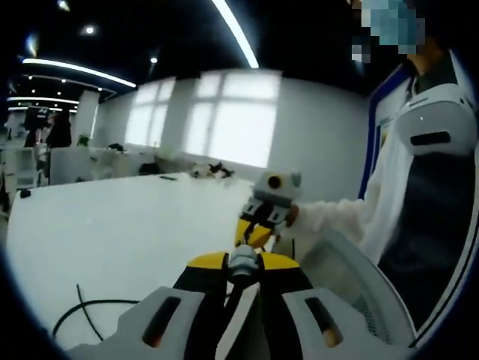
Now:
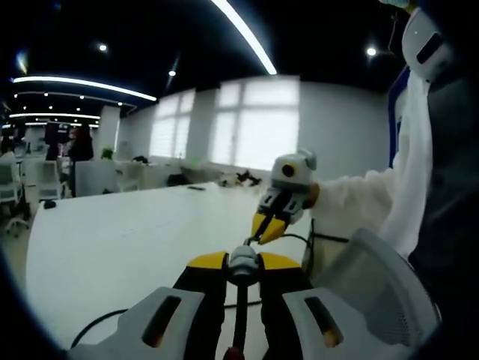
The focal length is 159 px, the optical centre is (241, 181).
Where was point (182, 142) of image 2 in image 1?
[158, 131]
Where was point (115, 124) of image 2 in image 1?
[93, 110]
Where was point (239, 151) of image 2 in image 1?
[213, 143]
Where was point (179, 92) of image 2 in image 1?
[159, 80]
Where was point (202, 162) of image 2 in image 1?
[176, 152]
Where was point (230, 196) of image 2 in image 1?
[202, 187]
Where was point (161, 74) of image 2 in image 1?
[143, 61]
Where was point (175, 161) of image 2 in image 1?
[149, 150]
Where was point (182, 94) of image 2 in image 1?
[162, 82]
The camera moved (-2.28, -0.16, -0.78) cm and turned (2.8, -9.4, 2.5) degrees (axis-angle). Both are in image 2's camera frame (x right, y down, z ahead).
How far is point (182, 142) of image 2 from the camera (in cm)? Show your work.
Same point in image 1: (158, 131)
Lens distortion: too large to triangulate
Depth by eye ≈ 330.6 cm
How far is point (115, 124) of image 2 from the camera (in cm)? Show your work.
Same point in image 1: (93, 110)
Lens distortion: too large to triangulate
Depth by eye ≈ 381.1 cm
